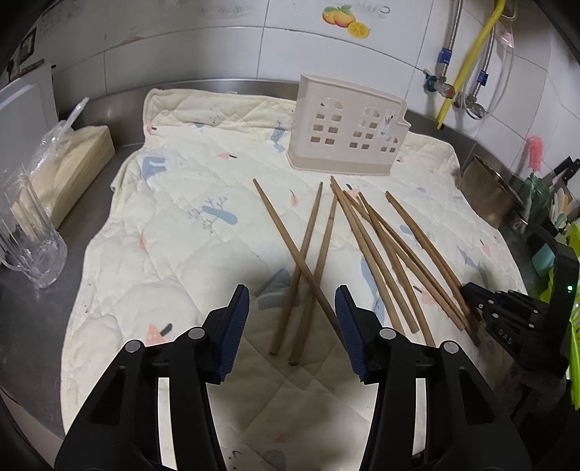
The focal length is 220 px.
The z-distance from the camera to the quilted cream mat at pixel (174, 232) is 21.7 centimeters.
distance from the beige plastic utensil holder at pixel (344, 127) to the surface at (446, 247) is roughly 23.1 centimeters
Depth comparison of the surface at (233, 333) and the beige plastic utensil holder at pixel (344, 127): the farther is the beige plastic utensil holder at pixel (344, 127).
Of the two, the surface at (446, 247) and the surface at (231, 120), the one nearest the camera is the surface at (446, 247).
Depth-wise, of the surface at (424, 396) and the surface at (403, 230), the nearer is the surface at (424, 396).
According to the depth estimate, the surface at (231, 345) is 7.6 centimeters from the camera.
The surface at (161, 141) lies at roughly 32.1 centimeters from the camera.
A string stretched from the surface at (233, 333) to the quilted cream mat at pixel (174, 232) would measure 17.4 centimeters.
